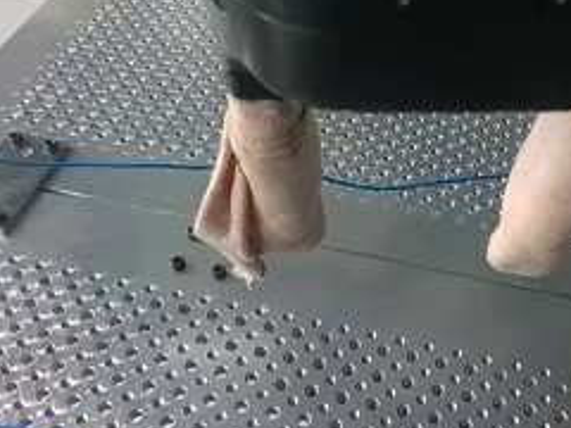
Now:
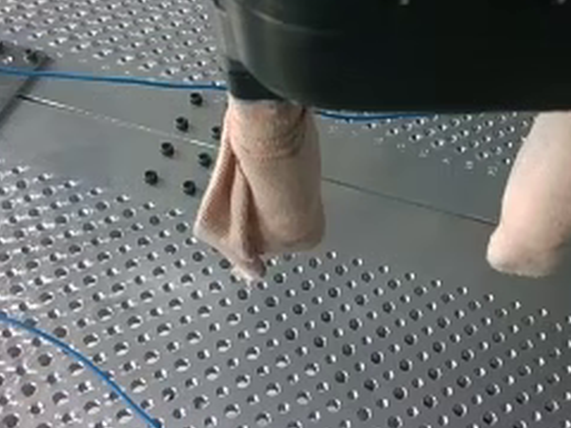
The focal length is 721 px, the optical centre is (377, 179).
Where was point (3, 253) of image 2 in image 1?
[27, 355]
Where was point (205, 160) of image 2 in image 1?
hidden
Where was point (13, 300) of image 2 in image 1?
[38, 406]
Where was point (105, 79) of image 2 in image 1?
[128, 165]
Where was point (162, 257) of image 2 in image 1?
[194, 349]
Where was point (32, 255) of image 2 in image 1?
[57, 355]
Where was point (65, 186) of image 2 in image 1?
[90, 279]
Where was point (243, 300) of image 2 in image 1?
[282, 391]
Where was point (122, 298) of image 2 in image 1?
[153, 397]
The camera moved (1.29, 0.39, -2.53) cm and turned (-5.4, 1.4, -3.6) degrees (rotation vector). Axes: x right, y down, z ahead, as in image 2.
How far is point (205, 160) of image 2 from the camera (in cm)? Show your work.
Same point in image 1: hidden, so can't triangulate
Depth by eye: about 56.7 cm
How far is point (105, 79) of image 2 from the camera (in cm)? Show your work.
Same point in image 1: (128, 165)
Lens distortion: small
With the camera's turn undone = (128, 165) rotated by (5.4, -1.4, 3.6) degrees = (110, 80)
Shift in x = 110 - 105 = 5 px, too small to triangulate
Depth by eye: about 59.2 cm
